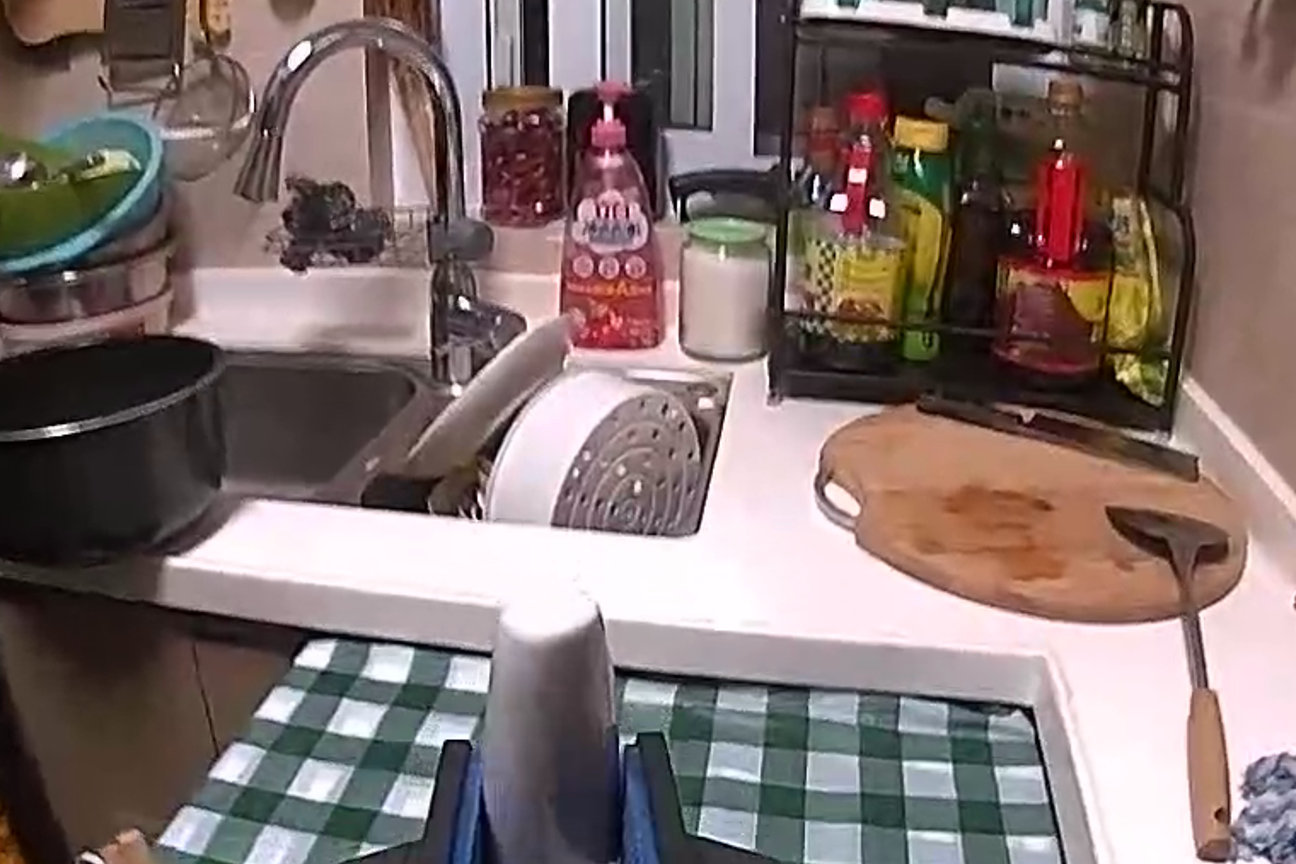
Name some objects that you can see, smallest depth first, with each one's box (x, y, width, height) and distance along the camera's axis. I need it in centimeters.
1. spatula with wooden handle: [1107, 506, 126, 356]; 61.2 cm
2. round wooden cutting board: [817, 407, 430, 217]; 70.6 cm
3. pink soap bottle: [563, 101, 100, 250]; 104.8 cm

